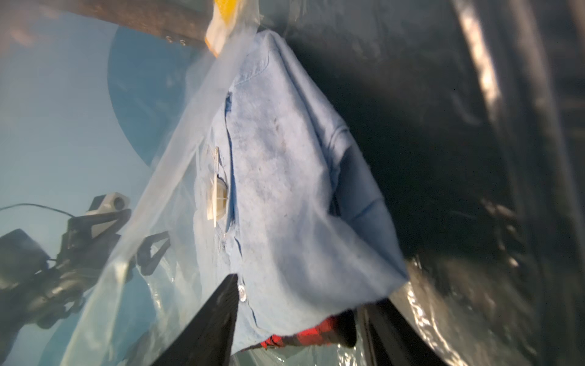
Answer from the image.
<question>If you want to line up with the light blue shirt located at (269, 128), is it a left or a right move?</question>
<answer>Left.</answer>
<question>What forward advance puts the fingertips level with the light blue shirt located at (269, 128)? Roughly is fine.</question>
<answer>Around 5 cm.</answer>
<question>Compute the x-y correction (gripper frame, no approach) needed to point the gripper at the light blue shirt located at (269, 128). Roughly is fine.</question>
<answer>Left by 1 cm and up by 6 cm.</answer>
